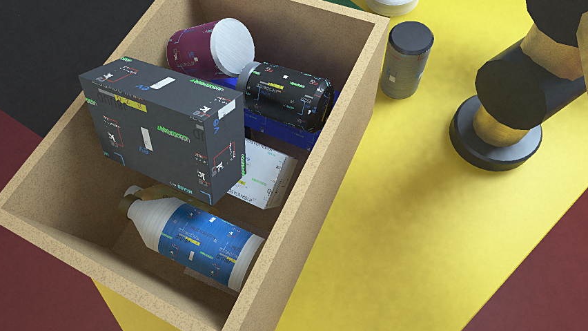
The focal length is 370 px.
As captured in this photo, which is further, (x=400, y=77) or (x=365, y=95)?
(x=400, y=77)

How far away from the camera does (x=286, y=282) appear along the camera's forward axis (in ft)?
1.494

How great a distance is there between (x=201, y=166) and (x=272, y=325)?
239 mm

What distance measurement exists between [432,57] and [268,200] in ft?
1.423

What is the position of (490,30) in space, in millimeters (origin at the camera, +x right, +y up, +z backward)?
(367, 253, -696)

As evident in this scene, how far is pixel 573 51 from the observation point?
37.8cm

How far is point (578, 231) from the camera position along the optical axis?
138.2 cm

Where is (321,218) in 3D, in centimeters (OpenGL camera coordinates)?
(3.9, -7.5, -53.2)

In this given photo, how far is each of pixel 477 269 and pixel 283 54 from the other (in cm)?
42.6

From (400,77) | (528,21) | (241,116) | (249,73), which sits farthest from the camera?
(528,21)

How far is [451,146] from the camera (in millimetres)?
608

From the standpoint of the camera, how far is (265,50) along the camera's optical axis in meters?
0.592

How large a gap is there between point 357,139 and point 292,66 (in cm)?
15.7

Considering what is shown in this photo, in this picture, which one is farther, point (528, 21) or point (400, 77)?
point (528, 21)

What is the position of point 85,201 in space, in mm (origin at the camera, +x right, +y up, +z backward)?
(-280, -48, -495)

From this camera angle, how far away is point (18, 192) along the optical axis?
40.0cm

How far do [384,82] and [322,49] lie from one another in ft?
0.520

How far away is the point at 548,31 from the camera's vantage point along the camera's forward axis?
364 mm

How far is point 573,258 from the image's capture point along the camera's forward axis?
1.346 metres

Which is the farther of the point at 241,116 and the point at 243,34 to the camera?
the point at 243,34

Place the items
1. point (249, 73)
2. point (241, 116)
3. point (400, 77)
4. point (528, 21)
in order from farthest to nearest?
point (528, 21), point (400, 77), point (249, 73), point (241, 116)

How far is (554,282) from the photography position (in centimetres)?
131.9

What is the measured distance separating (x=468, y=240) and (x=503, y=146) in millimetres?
151
